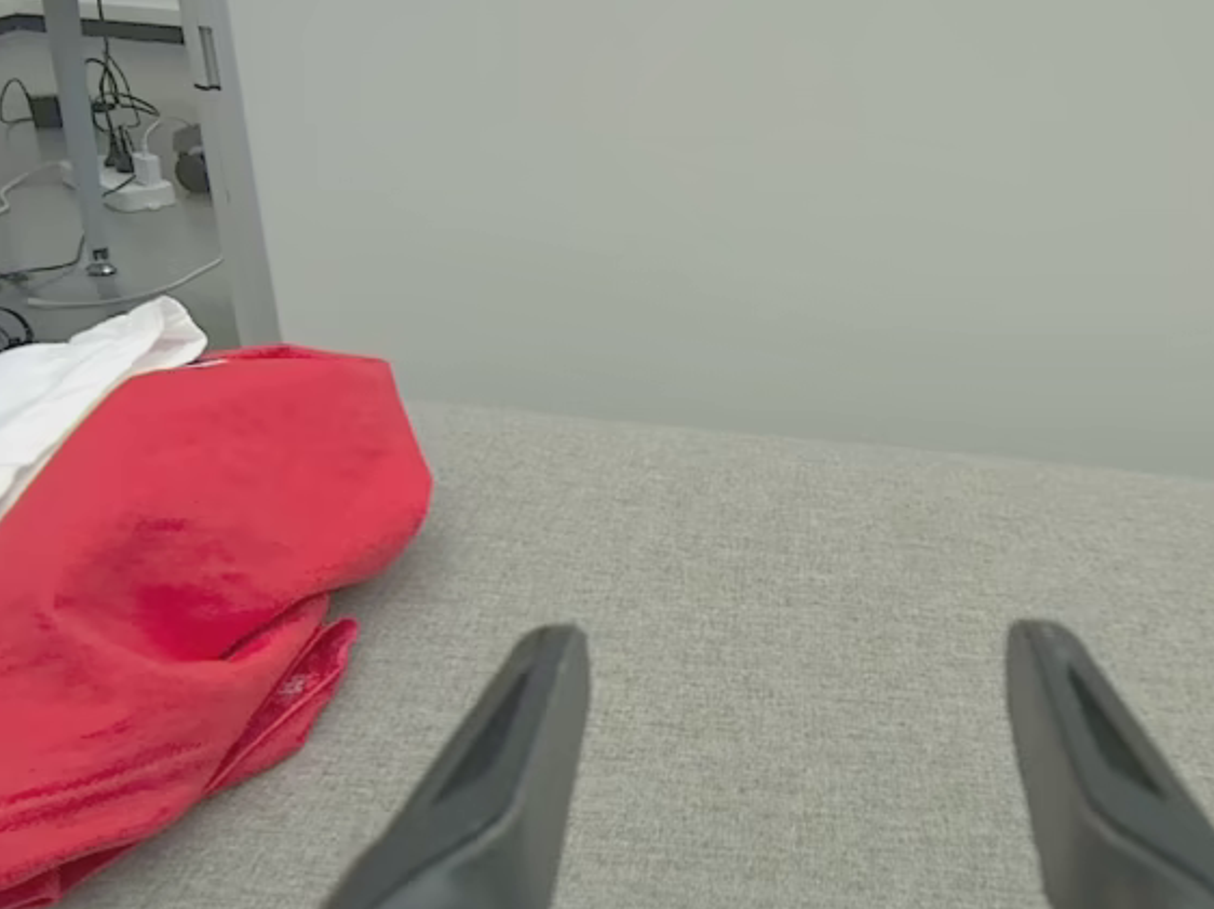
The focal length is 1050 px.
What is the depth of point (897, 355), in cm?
67.6
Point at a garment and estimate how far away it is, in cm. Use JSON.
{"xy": [124, 650], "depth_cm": 23.1}
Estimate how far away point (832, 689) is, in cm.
30.4
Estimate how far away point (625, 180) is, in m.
0.625
